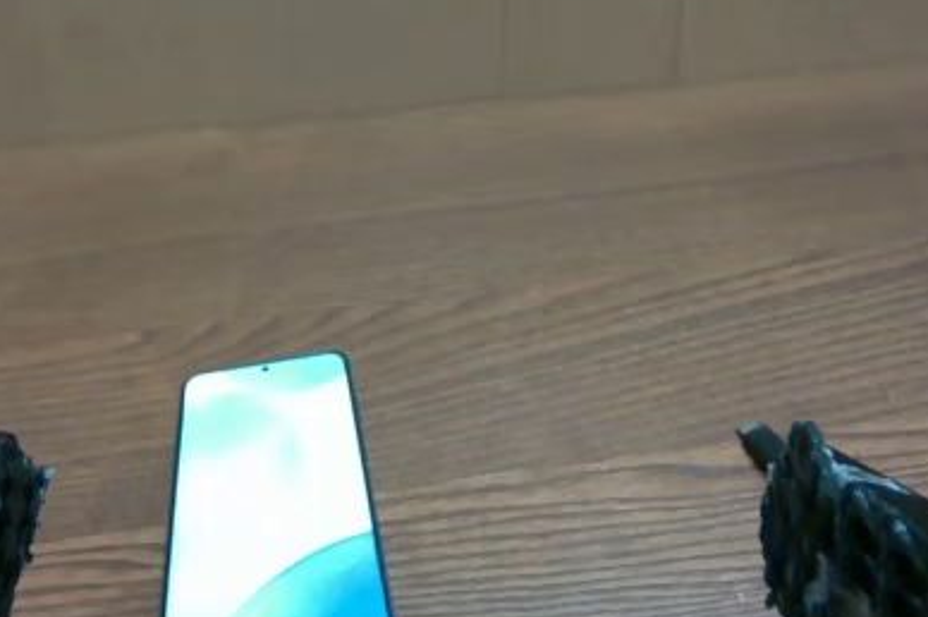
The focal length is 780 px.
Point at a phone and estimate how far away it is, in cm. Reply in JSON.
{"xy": [273, 551], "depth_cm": 27.1}
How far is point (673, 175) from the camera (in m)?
0.513
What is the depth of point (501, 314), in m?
0.395
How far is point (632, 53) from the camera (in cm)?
63.9
